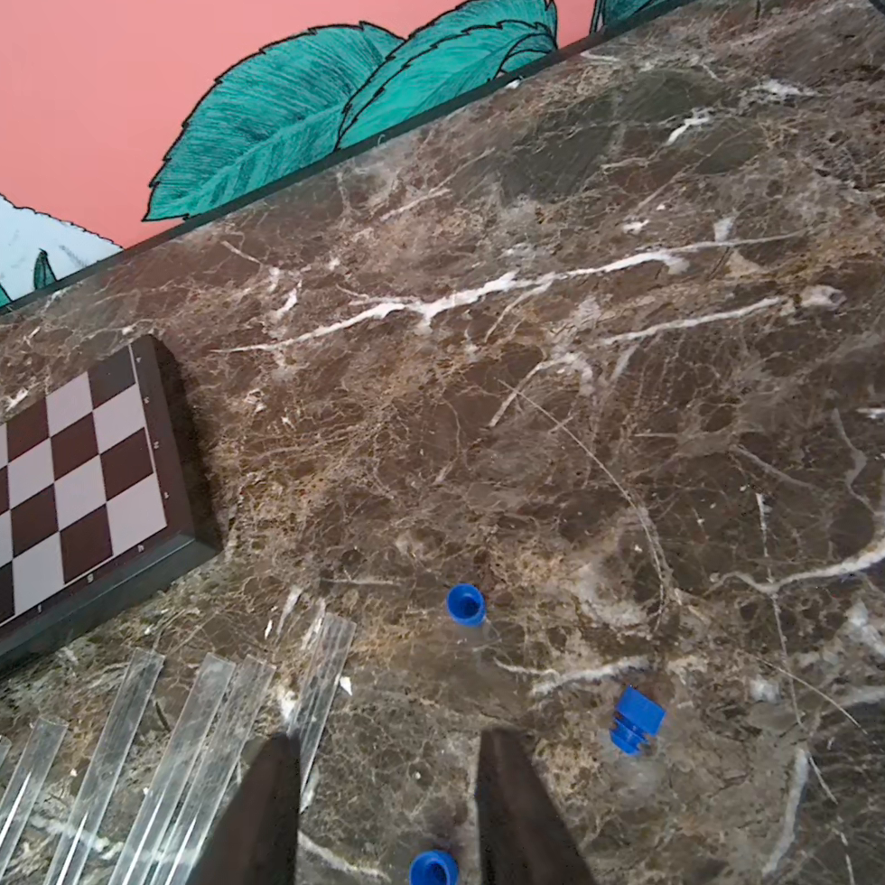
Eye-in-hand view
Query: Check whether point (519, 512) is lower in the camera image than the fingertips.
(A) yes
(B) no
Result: B
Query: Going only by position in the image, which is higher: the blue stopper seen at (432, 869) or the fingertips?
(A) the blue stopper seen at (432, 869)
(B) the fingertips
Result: B
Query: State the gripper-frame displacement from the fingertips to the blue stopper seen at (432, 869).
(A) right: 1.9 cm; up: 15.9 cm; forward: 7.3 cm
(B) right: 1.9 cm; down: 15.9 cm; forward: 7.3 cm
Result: B
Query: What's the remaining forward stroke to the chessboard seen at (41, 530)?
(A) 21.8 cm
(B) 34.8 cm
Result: A
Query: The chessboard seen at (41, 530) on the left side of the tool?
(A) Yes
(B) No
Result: A
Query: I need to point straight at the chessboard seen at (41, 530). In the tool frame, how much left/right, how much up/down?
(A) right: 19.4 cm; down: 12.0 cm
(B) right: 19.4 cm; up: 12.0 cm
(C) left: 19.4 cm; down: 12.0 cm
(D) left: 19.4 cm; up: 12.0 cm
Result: C
